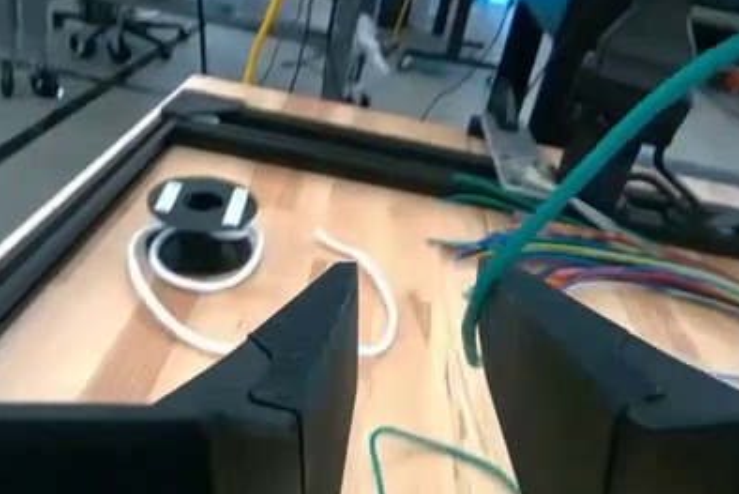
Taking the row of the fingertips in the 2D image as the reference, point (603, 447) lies below it.
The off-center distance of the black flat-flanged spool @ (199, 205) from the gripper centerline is 4.4 in to the left.
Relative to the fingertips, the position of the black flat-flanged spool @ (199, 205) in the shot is higher.
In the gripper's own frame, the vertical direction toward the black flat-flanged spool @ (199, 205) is down.
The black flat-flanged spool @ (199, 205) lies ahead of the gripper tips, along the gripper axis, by 10.1 in.
